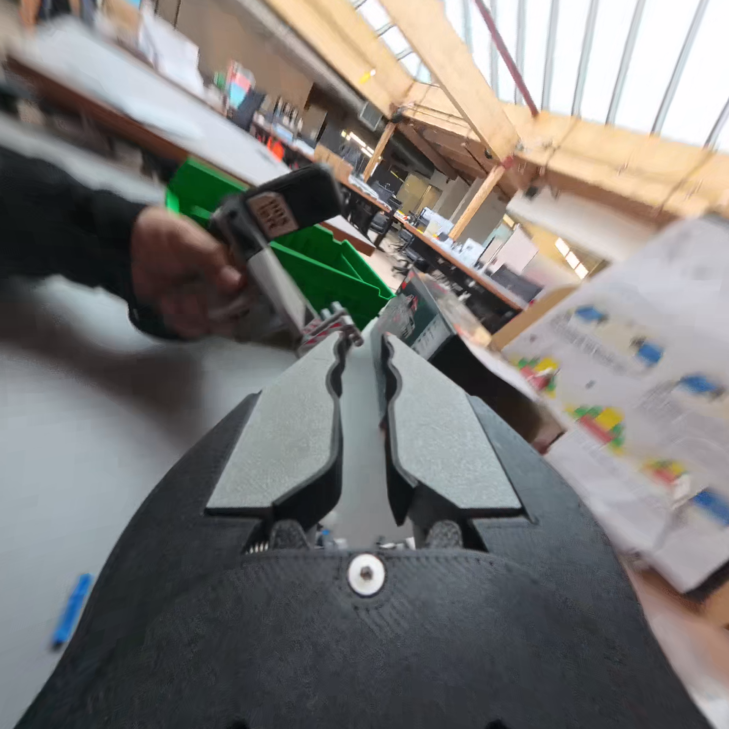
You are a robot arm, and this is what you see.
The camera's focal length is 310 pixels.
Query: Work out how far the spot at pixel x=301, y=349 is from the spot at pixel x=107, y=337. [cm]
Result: 19.2
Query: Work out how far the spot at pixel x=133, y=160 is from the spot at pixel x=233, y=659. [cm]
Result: 81.6
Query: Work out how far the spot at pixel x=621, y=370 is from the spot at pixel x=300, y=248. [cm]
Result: 51.8
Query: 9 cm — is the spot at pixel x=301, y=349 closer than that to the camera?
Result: nope
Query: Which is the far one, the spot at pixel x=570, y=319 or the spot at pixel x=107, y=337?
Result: spot at pixel x=570, y=319
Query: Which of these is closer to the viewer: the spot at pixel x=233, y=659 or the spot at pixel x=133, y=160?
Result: spot at pixel x=233, y=659
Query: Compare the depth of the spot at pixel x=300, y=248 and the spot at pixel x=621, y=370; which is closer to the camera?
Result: spot at pixel x=621, y=370
